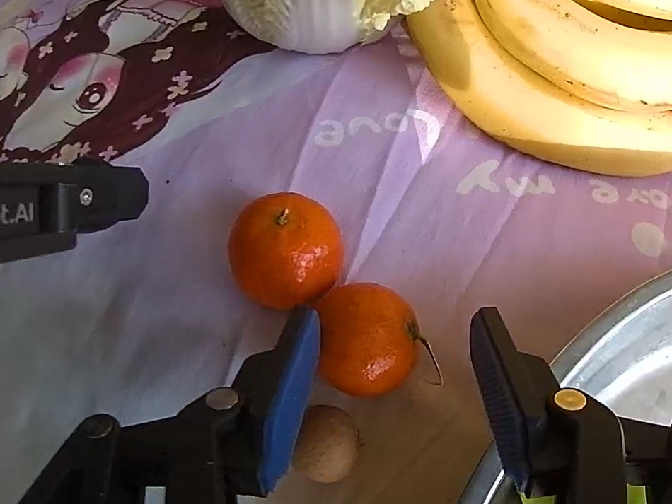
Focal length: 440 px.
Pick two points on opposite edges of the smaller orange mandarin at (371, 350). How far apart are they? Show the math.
True span ≈ 3.6 cm
Opposite edges: (367, 282), (374, 397)
Apparent span = sqrt((374 - 367)^2 + (397 - 282)^2) = 115 px
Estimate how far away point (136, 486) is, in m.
0.057
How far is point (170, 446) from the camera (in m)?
0.064
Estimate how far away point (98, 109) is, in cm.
19.8
